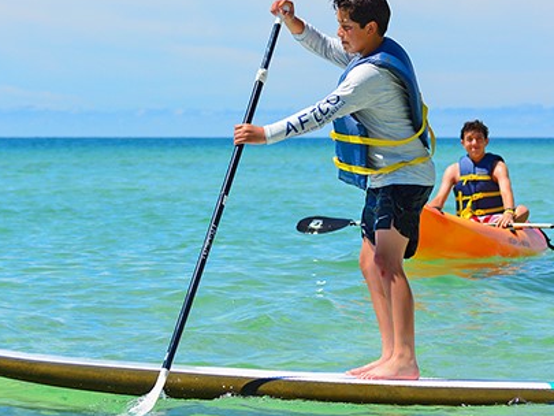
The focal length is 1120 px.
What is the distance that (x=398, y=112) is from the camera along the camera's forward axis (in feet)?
18.7

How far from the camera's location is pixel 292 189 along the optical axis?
32.6 m

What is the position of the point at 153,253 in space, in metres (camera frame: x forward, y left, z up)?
(13.64, 1.50, -0.56)

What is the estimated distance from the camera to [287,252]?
1393cm

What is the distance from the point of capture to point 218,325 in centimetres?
867

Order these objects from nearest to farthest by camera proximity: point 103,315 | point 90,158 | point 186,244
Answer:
point 103,315 → point 186,244 → point 90,158

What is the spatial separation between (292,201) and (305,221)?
49.7 feet

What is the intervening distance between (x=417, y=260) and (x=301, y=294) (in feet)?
7.56

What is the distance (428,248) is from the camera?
38.7 ft

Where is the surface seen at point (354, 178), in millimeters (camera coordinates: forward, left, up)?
(5980, -415, 157)

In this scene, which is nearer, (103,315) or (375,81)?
(375,81)

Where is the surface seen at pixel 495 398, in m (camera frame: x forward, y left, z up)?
(5.85, -1.13, -0.99)

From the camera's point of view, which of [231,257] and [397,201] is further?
[231,257]

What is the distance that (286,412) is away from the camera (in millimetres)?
5943

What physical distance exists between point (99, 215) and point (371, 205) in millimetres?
14824

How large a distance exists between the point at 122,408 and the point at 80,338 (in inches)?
87.1

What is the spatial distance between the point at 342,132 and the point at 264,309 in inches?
144

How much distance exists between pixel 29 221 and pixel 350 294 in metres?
9.76

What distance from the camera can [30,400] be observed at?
6253 mm

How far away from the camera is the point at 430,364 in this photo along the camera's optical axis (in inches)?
291

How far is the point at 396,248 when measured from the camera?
5.85m

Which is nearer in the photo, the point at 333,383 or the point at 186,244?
the point at 333,383

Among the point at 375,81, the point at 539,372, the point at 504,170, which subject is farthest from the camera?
the point at 504,170
